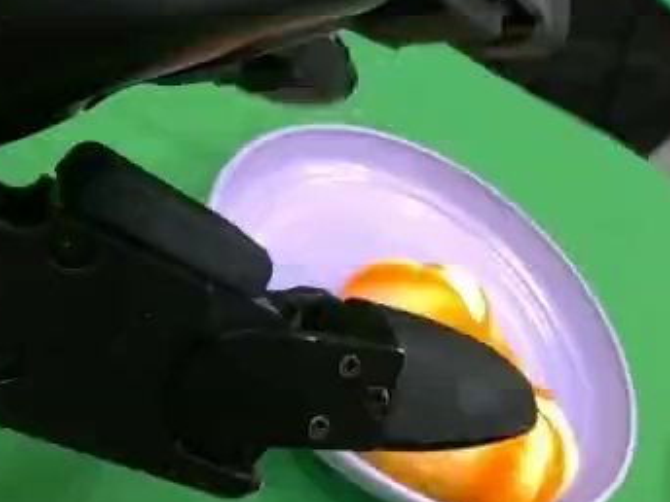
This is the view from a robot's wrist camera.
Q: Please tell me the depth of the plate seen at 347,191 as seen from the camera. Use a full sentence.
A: Seen from the camera, the plate seen at 347,191 lies at a depth of 35.9 centimeters.
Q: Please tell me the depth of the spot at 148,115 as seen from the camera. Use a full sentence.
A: Seen from the camera, the spot at 148,115 lies at a depth of 34.6 centimeters.
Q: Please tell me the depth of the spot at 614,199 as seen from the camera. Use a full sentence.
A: Seen from the camera, the spot at 614,199 lies at a depth of 53.2 centimeters.
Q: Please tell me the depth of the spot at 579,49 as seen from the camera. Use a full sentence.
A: Seen from the camera, the spot at 579,49 lies at a depth of 97.7 centimeters.
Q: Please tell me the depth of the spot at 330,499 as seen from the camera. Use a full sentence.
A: Seen from the camera, the spot at 330,499 lies at a depth of 25.9 centimeters.
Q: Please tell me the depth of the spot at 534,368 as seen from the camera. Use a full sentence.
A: Seen from the camera, the spot at 534,368 lies at a depth of 34.6 centimeters.
